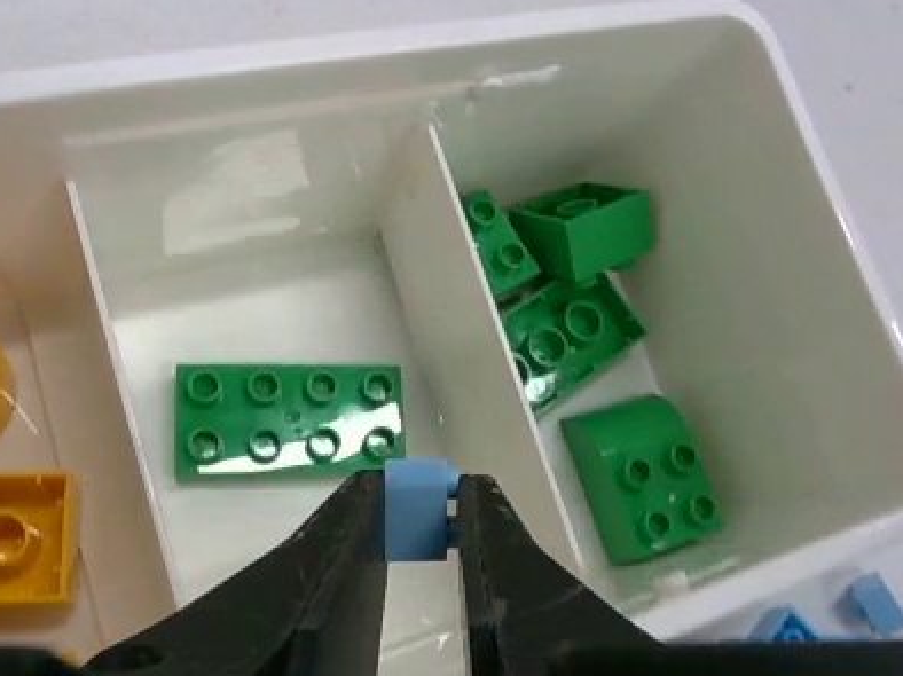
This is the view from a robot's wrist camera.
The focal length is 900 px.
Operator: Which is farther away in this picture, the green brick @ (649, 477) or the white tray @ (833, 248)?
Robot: green brick
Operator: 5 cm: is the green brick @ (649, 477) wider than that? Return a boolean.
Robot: False
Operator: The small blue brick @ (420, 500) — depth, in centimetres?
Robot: 14.8
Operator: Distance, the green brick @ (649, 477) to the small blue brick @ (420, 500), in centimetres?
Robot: 12.8
